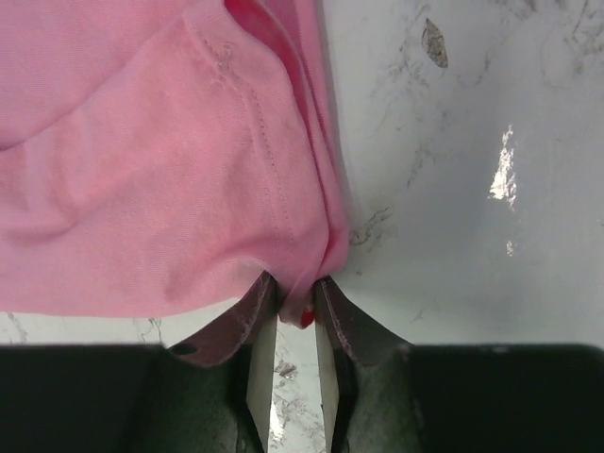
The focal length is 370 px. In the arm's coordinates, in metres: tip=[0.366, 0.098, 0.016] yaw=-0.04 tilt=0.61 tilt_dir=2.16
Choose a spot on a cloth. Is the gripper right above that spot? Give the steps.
Cloth: pixel (168, 167)
Where the gripper would land: (295, 278)
Gap right in the image ≈ -0.056 m
Gap up in the image ≈ 0.042 m
Image right, in the arm's axes = (cos(yaw), sin(yaw)) = (cos(-0.04), sin(-0.04)) = (0.999, -0.040)
Image up, in the arm's axes = (-sin(yaw), cos(yaw)) = (0.040, 0.999)
Move = gap right × image right + gap up × image up = -0.056 × (0.999, -0.040) + 0.042 × (0.040, 0.999) = (-0.054, 0.044) m
New position = tip + move = (0.366, 0.098) + (-0.054, 0.044) = (0.312, 0.142) m
Distance to move = √((-0.054)² + 0.044²) = 0.070 m
Lined up (within 0.02 m)? 0.070 ≥ 0.02, so no
